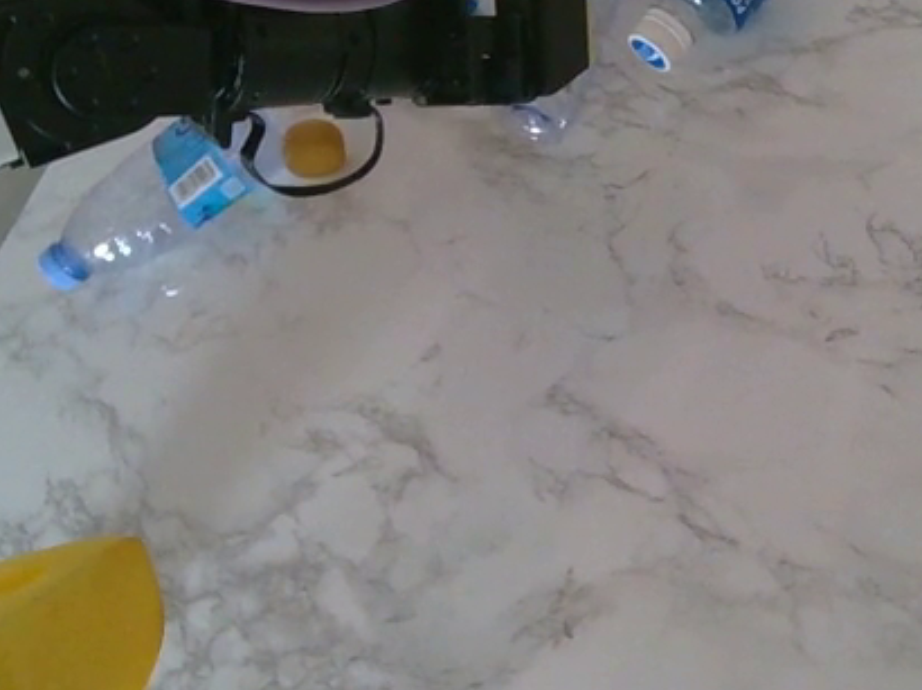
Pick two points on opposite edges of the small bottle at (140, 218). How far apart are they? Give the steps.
Real size ≈ 6.7 cm
Edges: (107, 174), (164, 250)
Size in pixels = √((164 − 107)² + (250 − 174)²) = 95 px
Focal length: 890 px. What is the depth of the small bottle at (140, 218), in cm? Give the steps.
Distance = focal length × real size / size in pixels = 890 × 6.7 / 95 = 62.8 cm
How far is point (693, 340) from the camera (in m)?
0.438
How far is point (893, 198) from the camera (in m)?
0.431
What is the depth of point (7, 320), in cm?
67.1
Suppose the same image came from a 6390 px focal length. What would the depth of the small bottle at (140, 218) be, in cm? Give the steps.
Distance = focal length × real size / size in pixels = 6390 × 6.7 / 95 = 450.7 cm
